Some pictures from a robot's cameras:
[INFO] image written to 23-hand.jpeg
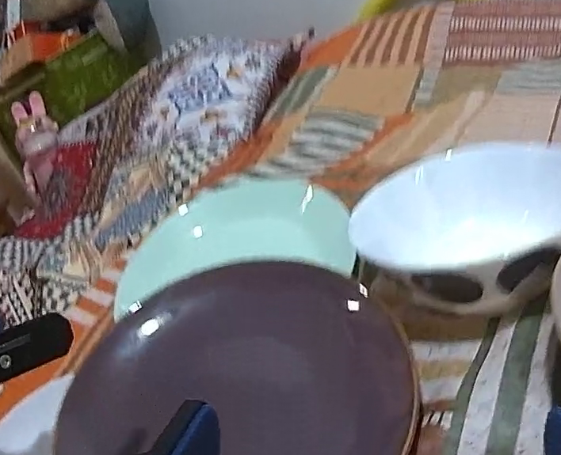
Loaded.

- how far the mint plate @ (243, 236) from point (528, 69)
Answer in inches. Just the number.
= 15.7
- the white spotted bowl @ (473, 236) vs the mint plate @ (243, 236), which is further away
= mint plate
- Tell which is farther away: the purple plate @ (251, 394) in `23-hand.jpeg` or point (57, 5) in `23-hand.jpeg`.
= point (57, 5) in `23-hand.jpeg`
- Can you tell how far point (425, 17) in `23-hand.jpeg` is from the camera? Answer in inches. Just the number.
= 26.9
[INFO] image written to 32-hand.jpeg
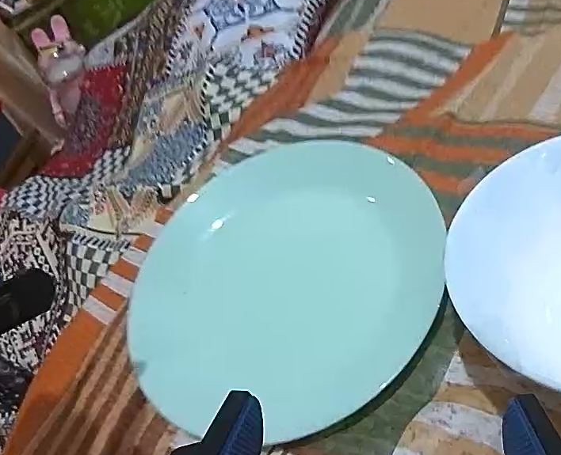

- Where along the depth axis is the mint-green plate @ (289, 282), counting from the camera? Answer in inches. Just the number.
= 10.3
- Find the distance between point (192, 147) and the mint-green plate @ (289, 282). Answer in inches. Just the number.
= 13.0
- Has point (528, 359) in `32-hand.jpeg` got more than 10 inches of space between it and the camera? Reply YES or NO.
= NO
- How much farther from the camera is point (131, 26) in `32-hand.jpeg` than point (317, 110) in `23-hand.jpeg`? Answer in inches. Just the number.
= 6.5
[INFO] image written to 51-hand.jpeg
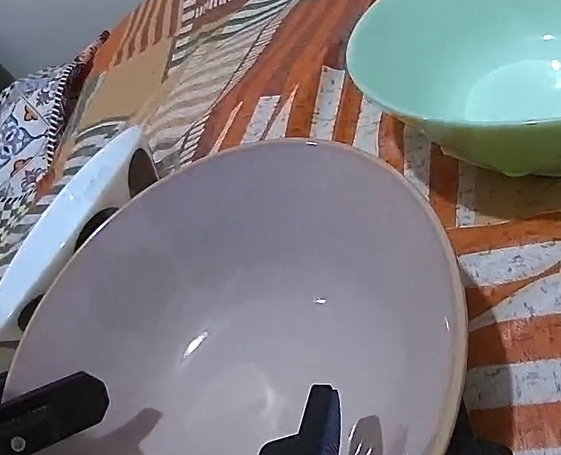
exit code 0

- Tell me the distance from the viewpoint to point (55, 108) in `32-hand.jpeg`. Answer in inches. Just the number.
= 34.4
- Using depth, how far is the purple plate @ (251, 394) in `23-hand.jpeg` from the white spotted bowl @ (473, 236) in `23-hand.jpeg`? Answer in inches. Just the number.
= 6.6
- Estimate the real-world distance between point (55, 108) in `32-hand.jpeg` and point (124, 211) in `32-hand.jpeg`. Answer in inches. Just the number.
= 19.0
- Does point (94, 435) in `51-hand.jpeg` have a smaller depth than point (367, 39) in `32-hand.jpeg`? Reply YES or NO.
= YES
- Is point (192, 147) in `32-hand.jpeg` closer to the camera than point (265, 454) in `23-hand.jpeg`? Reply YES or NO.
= NO
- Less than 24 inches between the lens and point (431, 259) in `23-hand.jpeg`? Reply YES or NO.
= YES
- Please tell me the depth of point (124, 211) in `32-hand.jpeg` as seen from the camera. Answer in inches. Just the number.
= 21.2
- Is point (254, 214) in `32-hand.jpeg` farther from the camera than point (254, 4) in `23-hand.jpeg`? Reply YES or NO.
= NO
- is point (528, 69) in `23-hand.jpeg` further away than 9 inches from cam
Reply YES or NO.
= YES
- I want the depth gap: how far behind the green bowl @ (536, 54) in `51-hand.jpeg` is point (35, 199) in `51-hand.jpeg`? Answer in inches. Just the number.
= 16.7
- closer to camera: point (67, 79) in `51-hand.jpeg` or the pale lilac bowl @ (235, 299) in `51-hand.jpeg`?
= pale lilac bowl @ (235, 299) in `51-hand.jpeg`
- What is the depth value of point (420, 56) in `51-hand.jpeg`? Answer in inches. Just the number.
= 8.6
